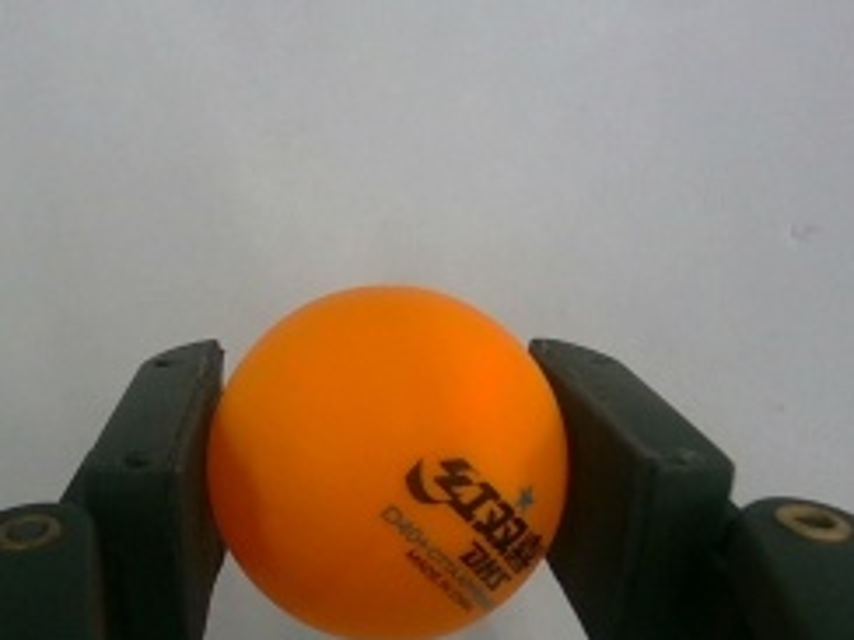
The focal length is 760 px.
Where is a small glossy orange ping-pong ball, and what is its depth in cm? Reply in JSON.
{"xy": [390, 445], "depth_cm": 8.3}
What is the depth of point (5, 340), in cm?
16.0
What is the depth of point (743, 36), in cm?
15.3
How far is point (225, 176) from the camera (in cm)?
15.9
